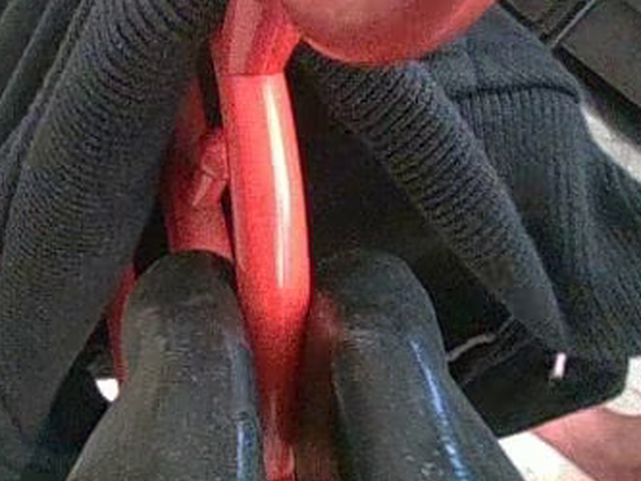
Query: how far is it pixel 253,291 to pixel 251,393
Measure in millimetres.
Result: 17 mm
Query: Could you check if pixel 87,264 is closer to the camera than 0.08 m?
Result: no
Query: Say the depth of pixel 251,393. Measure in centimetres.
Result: The camera is 7.0 cm from pixel 251,393.
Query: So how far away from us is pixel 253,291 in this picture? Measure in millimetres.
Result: Somewhere near 85 mm.
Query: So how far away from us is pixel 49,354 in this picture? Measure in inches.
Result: 5.2 in.
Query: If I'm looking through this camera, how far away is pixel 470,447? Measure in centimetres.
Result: 6.4 cm.
